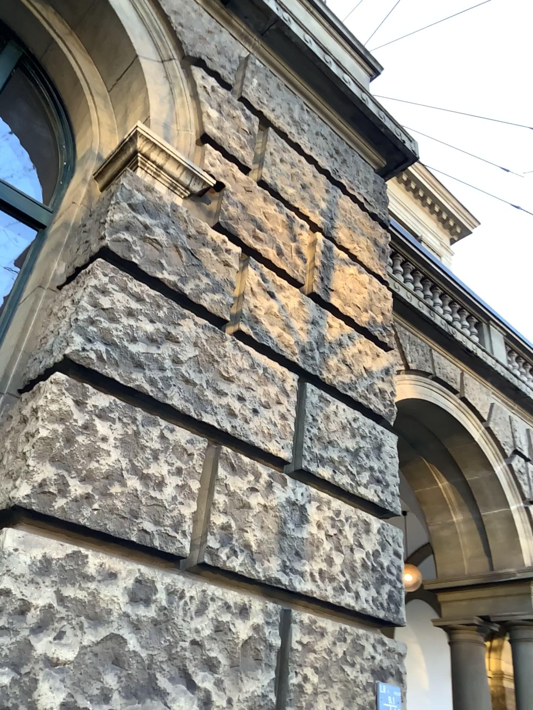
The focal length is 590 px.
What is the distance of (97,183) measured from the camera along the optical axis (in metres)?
2.75

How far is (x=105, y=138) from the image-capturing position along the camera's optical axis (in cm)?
301

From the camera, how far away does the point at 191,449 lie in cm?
219

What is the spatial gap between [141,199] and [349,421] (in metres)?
1.44

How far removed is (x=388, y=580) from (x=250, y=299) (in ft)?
4.73

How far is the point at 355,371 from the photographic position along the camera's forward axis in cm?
315

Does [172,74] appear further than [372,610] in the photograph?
Yes

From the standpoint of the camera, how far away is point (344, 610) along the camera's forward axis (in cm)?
247

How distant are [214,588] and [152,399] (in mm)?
687

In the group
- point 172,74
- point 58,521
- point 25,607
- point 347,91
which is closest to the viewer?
point 25,607

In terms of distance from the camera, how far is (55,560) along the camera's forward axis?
5.52 ft

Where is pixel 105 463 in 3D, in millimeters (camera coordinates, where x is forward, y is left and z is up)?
(1920, 521, -376)

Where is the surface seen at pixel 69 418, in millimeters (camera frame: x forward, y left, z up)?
(1899, 631, -229)

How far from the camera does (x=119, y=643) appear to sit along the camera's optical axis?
1.73m

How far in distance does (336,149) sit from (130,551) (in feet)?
9.96

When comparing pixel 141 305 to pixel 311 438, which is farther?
pixel 311 438

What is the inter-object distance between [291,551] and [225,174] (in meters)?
1.85

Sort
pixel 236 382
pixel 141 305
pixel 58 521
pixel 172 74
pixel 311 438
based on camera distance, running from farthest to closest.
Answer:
pixel 172 74 > pixel 311 438 > pixel 236 382 > pixel 141 305 > pixel 58 521

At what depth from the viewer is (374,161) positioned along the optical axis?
4332 mm

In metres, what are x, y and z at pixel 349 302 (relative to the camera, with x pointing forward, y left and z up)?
(3.37, -0.48, 0.26)

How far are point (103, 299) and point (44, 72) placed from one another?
1760mm

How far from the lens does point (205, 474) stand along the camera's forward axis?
2.20 m
